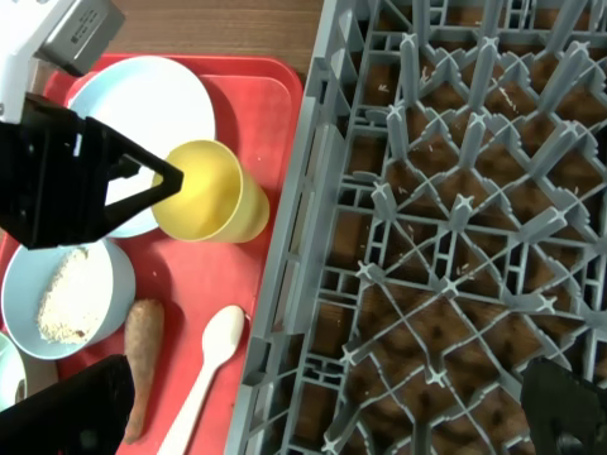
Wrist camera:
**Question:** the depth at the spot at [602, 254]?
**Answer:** I'd estimate 279 millimeters.

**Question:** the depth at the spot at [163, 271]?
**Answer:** I'd estimate 391 millimeters.

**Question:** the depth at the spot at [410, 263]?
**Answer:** I'd estimate 321 millimeters.

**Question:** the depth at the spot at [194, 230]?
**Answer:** I'd estimate 326 millimeters.

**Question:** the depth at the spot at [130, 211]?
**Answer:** I'd estimate 249 millimeters.

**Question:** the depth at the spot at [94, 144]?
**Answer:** I'd estimate 211 millimeters.

